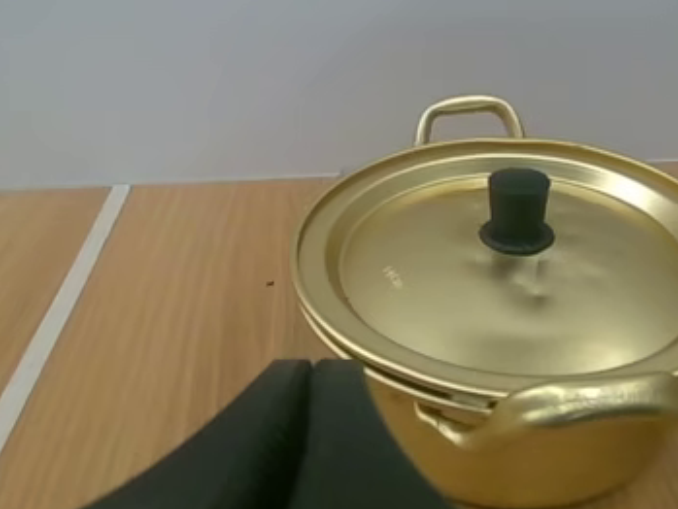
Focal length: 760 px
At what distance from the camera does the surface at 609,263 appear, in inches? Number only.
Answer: 10.5
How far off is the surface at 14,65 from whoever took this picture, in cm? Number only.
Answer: 45.5
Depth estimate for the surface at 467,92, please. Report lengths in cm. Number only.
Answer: 46.2
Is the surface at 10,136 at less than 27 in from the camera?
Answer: yep
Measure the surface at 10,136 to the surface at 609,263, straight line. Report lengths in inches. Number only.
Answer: 15.0
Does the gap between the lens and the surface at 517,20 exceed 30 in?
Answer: nope
